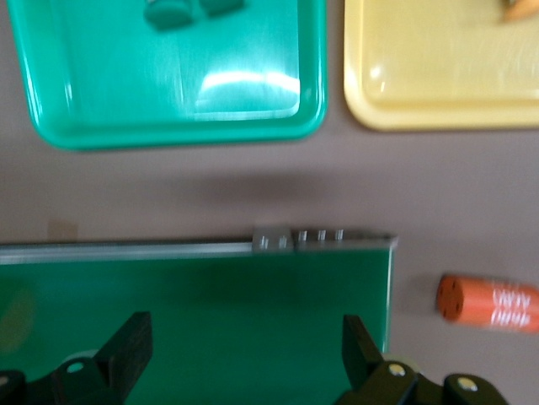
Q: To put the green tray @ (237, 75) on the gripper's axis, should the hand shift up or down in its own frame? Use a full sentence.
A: In the tool frame, the vertical direction toward the green tray @ (237, 75) is up.
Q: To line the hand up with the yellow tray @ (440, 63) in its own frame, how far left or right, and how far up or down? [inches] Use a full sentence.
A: In gripper coordinates, pointing the fingers straight at the yellow tray @ (440, 63) calls for a shift of 6.4 inches right and 6.6 inches up.
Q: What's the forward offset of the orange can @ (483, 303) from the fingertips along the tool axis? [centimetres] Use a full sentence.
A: Projected onto the approach axis, the distance from the fingertips to the orange can @ (483, 303) comes to 13.0 centimetres.
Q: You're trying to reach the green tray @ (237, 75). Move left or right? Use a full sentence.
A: Relative to the gripper, the green tray @ (237, 75) is on the left.
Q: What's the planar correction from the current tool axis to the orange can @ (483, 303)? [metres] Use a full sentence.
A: To center the orange can @ (483, 303) on the tool axis, the gripper moves 0.209 metres right and 0.048 metres down.
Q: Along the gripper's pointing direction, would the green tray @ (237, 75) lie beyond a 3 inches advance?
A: yep
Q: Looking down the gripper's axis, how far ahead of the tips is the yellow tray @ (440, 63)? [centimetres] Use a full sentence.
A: The along-axis distance from the fingertips to the yellow tray @ (440, 63) works out to 14.1 centimetres.
